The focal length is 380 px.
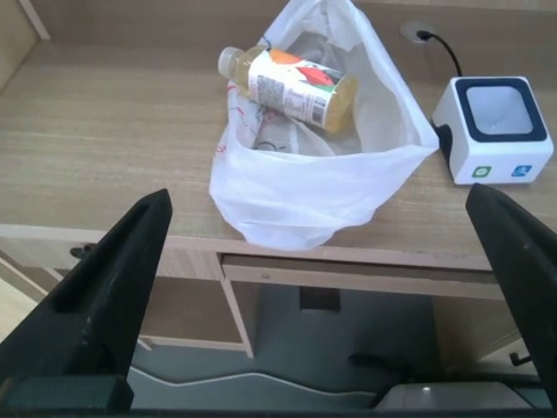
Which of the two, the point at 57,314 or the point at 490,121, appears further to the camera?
the point at 490,121

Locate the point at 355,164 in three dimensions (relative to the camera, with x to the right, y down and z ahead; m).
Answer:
(0.059, -0.033, 0.288)

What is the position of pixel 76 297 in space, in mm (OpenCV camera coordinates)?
(-46, 20, 87)

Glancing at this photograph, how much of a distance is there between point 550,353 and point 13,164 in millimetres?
506

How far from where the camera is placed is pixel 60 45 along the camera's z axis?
1.806ft

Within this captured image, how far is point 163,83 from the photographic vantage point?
19.97 inches

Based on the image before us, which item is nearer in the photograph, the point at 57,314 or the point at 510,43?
the point at 57,314

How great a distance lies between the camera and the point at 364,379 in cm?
93.2

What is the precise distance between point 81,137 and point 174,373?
2.259ft

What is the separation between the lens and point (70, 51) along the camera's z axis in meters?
0.542

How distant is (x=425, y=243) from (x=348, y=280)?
4.76 inches

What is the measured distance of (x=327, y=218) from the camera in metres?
0.331

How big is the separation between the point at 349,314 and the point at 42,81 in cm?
84.9

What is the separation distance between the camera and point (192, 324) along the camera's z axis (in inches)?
35.27

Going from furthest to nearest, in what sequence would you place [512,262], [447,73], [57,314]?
[447,73], [512,262], [57,314]

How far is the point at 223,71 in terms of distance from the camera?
47.4cm

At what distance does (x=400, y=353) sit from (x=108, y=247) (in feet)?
3.292

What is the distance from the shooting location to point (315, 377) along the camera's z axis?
0.931 m

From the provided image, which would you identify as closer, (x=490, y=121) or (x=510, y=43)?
(x=490, y=121)

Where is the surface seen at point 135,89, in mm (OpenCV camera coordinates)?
(-187, -155, 499)

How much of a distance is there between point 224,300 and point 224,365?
16.9 centimetres

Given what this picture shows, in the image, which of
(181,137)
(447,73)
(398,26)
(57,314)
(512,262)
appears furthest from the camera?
(398,26)

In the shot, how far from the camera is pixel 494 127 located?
39.1 centimetres
